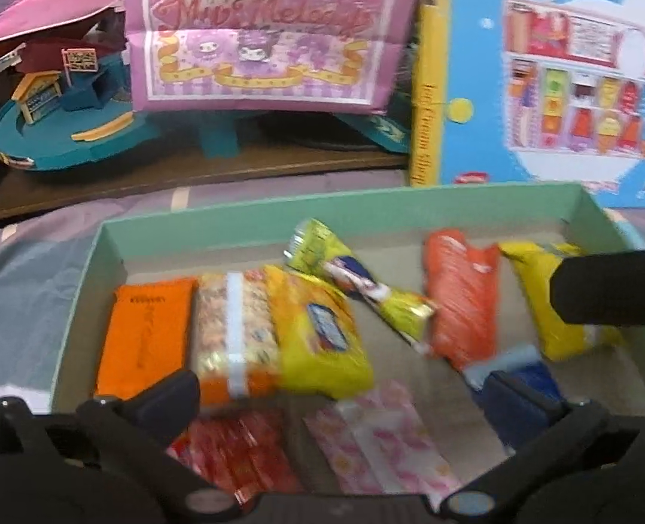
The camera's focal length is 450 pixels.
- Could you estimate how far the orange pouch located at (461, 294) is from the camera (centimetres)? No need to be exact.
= 29
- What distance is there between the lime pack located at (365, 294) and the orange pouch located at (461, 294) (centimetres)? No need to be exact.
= 7
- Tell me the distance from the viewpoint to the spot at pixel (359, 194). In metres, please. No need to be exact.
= 0.31
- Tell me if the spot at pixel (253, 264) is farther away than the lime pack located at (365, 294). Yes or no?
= Yes
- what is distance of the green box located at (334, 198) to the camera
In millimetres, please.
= 312
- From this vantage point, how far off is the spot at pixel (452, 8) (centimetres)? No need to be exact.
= 29
